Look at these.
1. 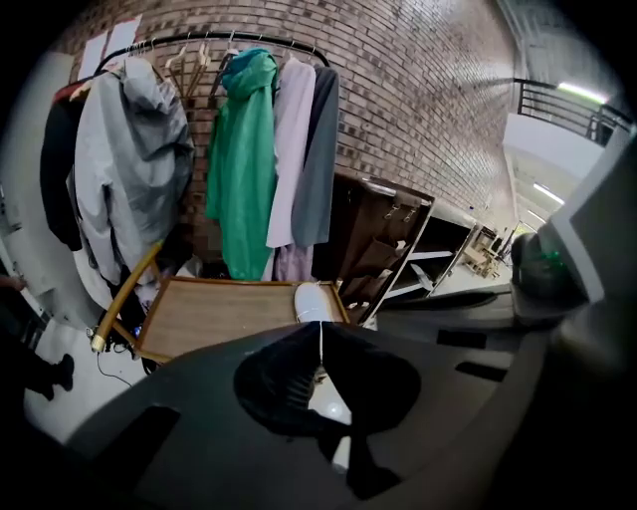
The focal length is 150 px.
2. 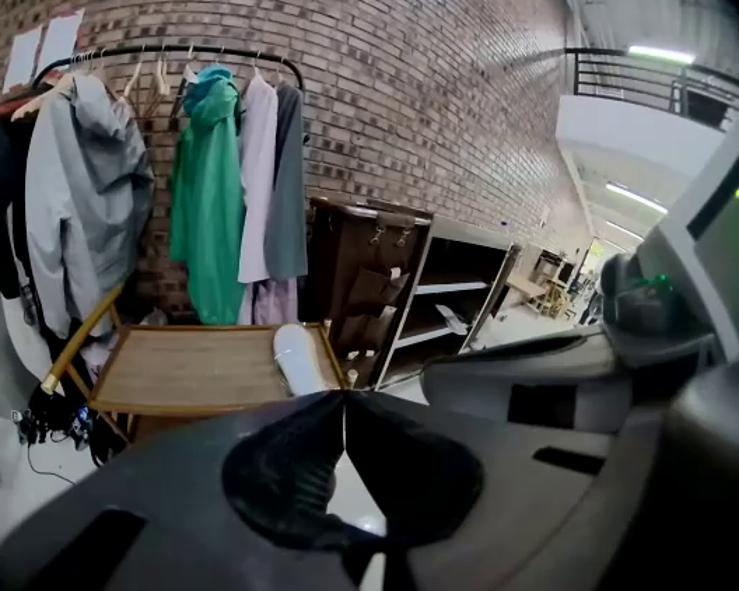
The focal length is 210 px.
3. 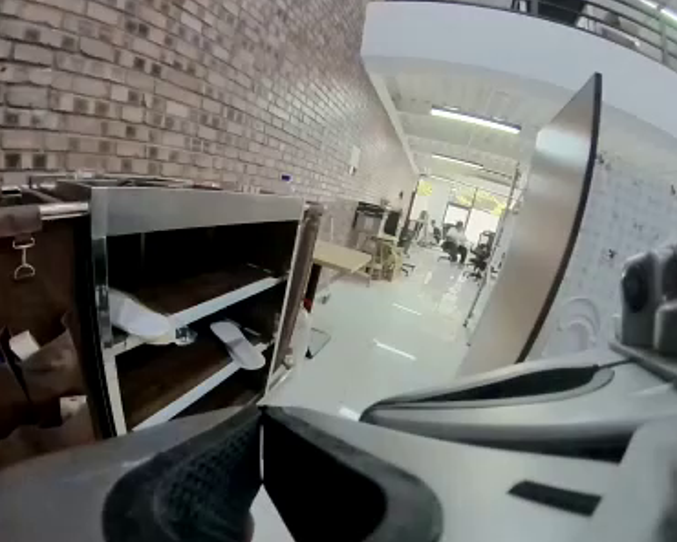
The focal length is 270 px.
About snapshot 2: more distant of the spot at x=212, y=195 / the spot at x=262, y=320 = spot at x=262, y=320
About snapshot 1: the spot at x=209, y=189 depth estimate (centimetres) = 56
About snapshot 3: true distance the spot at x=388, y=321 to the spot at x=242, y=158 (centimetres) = 229
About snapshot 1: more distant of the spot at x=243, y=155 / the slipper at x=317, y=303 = slipper at x=317, y=303
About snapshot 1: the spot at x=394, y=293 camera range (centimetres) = 93
